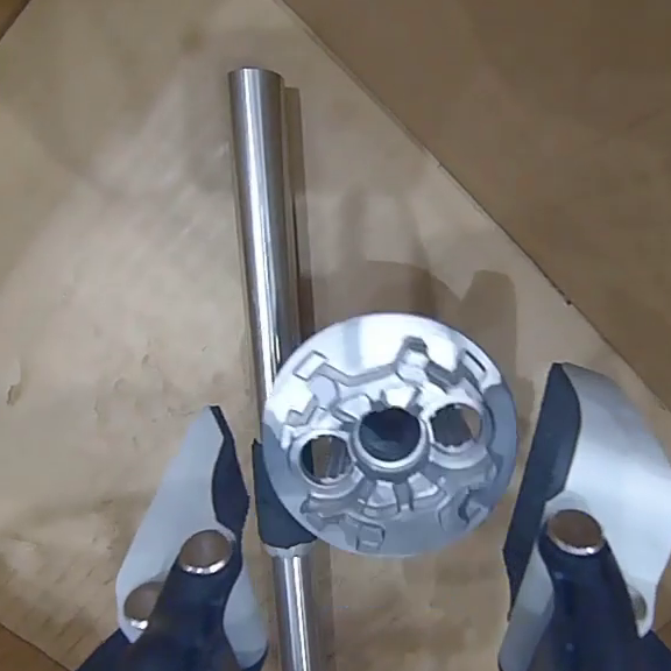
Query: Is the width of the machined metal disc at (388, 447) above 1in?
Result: Yes.
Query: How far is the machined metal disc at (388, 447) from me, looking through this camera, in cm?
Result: Roughly 12.9cm.
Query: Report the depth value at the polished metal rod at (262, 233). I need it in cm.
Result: Roughly 15.2cm.
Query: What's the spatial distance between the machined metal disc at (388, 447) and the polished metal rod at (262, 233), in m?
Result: Roughly 0.070m.
